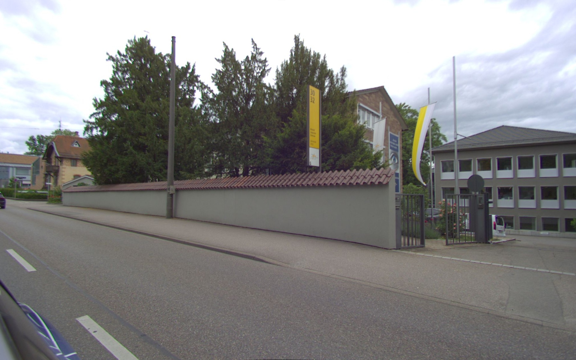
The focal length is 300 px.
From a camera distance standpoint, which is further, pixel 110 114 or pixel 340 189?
pixel 110 114

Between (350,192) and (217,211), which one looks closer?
(350,192)

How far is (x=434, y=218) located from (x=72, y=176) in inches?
2404

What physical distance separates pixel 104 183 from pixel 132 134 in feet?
20.8

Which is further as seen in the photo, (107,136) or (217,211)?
(107,136)

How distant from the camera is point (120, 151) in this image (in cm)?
2309

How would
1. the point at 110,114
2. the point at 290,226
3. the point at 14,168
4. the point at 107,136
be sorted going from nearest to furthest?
the point at 290,226 → the point at 110,114 → the point at 107,136 → the point at 14,168

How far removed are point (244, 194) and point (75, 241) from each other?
18.3 feet

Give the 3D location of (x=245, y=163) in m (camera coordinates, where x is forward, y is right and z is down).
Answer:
(13.29, -1.68, -0.66)

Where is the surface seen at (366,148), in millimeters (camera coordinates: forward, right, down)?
(10486, 2889, -1048)

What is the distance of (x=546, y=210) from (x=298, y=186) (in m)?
38.4

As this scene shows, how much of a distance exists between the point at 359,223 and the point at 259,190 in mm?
4201

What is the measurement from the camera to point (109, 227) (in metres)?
12.7

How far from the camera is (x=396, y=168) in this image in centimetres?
826

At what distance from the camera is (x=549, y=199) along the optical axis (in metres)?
34.4

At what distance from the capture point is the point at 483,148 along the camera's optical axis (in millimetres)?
37645

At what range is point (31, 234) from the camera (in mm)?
10340

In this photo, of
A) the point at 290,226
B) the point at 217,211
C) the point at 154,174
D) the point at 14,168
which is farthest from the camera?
the point at 14,168

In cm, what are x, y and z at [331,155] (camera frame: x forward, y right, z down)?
(1169, 187, -89)

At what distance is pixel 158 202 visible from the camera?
16.7 meters

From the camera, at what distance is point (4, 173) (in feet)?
242

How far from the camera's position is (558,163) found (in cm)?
4009

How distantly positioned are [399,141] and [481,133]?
19131 mm
